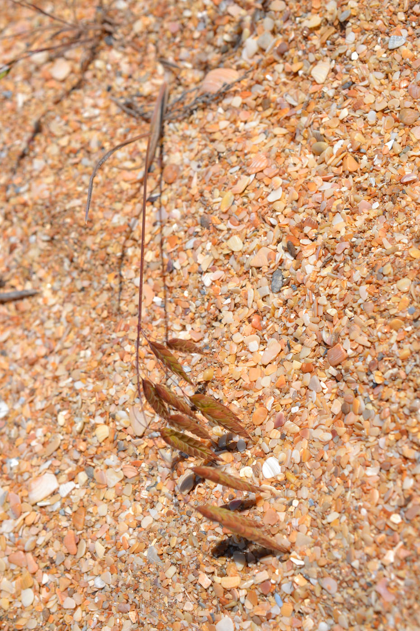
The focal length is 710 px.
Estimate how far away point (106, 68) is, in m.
0.280
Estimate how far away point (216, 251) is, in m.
0.223
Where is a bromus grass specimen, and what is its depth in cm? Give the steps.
Location: (196, 401)
Edge pixels: (123, 142), (231, 530)
Apparent size = sqrt((231 - 123)**2 + (530 - 142)**2) = 403 px
True size ~ 11.0 cm
Depth = focal length * true size / apparent size = 710 * 11.0 / 403 = 19.4 cm
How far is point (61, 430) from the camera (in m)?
0.229
